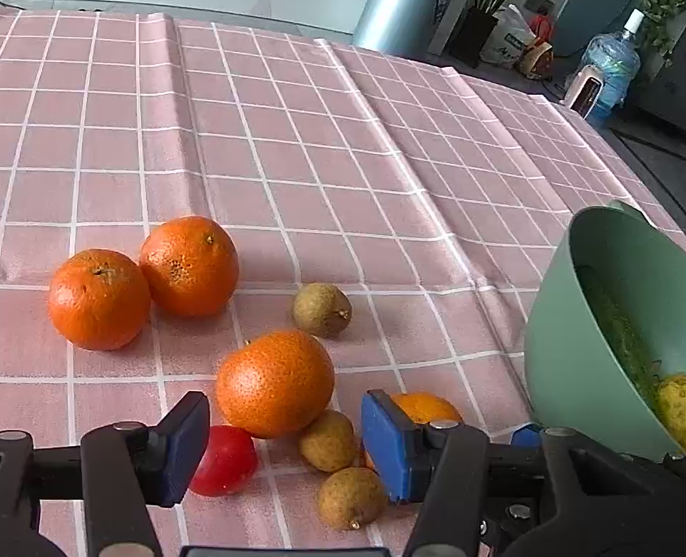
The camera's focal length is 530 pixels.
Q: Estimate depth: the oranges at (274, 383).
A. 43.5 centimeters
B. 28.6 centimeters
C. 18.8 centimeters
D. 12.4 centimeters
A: C
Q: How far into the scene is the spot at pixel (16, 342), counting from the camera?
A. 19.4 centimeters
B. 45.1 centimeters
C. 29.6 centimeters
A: A
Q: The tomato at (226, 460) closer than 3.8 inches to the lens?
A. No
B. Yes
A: A
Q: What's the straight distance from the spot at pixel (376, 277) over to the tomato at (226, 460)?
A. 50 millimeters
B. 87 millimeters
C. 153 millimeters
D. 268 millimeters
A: C
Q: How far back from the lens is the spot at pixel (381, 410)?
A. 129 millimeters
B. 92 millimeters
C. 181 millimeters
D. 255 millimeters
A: A
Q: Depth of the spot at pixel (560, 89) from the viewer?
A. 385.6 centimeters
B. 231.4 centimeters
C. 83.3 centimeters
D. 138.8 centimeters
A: B
